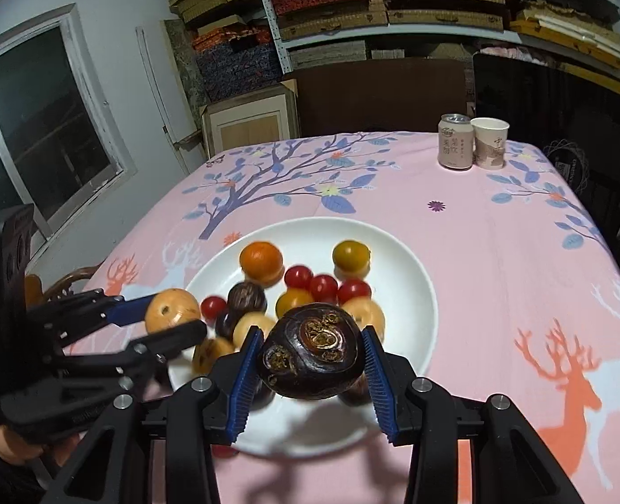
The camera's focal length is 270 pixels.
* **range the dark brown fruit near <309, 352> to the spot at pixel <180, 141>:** 1728 mm
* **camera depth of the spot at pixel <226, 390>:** 77 mm
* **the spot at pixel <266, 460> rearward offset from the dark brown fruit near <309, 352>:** 67 mm
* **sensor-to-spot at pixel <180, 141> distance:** 1453 mm
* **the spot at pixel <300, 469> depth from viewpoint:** 161 mm
